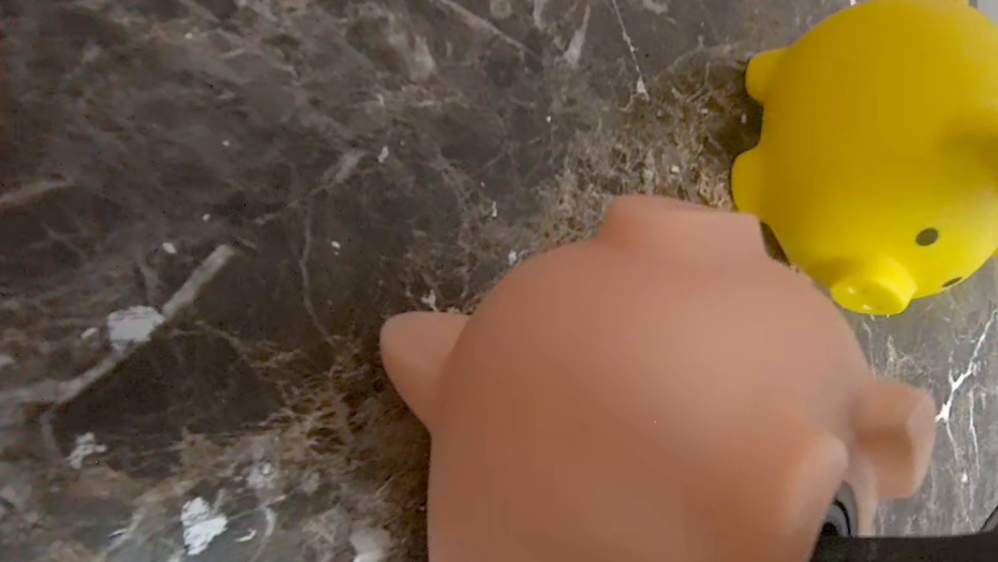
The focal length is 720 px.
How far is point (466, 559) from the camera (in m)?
0.139
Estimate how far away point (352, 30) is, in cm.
17.5
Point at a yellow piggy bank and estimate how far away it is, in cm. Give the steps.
Position in the image: (888, 167)
Opposite edges: (835, 14), (934, 292)
Size in pixels = √((934 - 835)² + (292 - 14)²) = 295 px
Real size ≈ 10.9 cm
Distance from the camera = focal length · real size / size in pixels = 720 · 10.9 / 295 = 26.6 cm
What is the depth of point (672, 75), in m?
0.276
